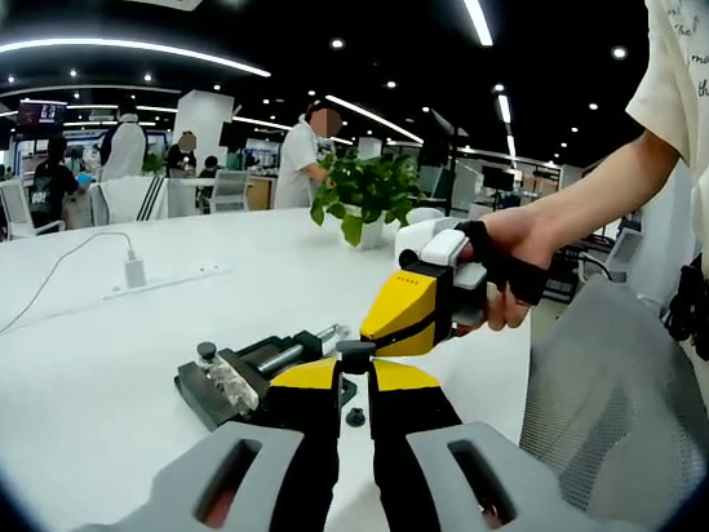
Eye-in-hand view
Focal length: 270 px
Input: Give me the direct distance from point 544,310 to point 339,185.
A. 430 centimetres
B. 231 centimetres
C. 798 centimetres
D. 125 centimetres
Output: B. 231 centimetres
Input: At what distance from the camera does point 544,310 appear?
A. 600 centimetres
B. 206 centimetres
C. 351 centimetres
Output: B. 206 centimetres
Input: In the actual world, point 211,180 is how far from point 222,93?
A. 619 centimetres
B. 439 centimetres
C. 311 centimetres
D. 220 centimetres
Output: C. 311 centimetres
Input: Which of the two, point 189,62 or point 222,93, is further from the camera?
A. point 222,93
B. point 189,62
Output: A. point 222,93
